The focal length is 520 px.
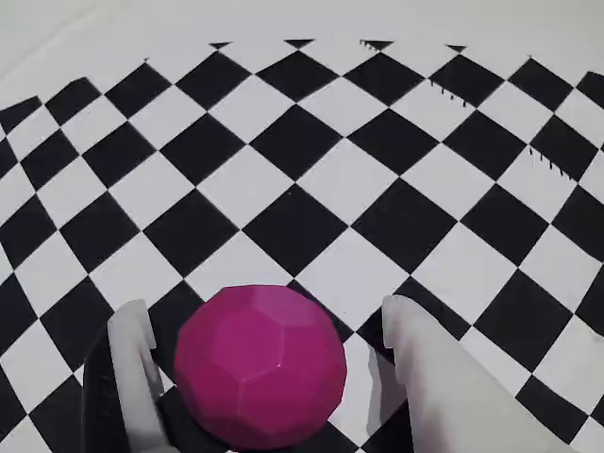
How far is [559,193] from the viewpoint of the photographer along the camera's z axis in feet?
0.461

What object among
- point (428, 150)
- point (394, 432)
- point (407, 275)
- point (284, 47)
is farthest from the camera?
point (284, 47)

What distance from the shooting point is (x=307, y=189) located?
140 mm

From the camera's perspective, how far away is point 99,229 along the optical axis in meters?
0.133

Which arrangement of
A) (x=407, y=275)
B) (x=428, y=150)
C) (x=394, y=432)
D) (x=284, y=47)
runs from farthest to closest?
(x=284, y=47) → (x=428, y=150) → (x=407, y=275) → (x=394, y=432)

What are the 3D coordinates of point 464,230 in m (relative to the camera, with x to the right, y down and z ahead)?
(0.033, 0.002, 0.134)

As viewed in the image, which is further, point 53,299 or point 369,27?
point 369,27

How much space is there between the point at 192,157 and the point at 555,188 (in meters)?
0.108

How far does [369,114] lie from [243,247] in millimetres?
56

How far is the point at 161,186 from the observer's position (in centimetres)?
14.1

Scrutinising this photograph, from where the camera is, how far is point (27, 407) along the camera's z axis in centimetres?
10.4

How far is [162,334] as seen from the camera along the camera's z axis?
0.387 ft

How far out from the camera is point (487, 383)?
0.080 meters

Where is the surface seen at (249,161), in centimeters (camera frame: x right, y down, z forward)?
(-2.5, -1.7, 14.5)

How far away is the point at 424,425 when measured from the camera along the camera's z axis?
8.0 centimetres

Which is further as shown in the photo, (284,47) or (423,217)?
(284,47)

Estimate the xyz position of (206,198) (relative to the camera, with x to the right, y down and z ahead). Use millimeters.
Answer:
(-36, -7, 139)

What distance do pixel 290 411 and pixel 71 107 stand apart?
0.138 metres

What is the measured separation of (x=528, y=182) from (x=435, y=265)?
0.134 ft

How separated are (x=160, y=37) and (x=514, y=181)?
5.42 inches

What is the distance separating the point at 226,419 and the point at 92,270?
6.8 centimetres

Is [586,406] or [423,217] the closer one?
[586,406]

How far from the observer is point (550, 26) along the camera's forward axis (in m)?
0.184
